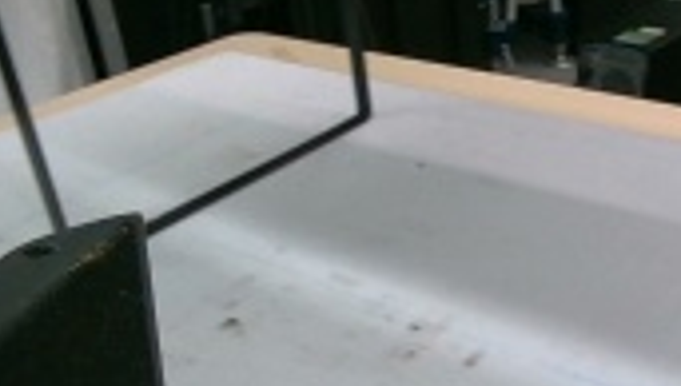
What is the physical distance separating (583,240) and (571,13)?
2309 mm

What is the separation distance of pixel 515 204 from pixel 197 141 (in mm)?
215

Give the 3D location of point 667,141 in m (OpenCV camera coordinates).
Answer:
(0.179, -0.029, 0.453)

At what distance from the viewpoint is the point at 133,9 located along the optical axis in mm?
2077

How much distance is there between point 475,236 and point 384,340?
83 mm

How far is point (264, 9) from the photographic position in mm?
2283

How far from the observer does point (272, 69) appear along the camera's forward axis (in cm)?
65.0

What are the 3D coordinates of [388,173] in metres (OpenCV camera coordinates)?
(0.027, -0.011, 0.468)

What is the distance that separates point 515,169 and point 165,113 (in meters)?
0.256

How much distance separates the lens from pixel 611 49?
1.607m

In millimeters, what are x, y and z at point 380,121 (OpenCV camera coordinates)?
(26, -44, 535)

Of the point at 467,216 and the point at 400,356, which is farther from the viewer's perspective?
the point at 467,216

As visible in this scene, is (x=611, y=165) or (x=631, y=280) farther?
(x=611, y=165)

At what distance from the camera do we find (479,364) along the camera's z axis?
31.3cm

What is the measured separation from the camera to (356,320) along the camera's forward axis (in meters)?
0.350

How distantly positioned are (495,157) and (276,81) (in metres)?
0.211

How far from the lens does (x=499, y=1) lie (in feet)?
7.871

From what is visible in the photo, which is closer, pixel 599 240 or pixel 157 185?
pixel 599 240

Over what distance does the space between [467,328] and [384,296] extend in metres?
0.043

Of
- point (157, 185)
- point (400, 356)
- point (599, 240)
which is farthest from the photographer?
point (157, 185)

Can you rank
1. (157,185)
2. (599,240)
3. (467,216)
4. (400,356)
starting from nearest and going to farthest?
(400,356)
(599,240)
(467,216)
(157,185)

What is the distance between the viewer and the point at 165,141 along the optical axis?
550 mm

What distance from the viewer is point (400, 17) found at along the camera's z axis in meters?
2.077
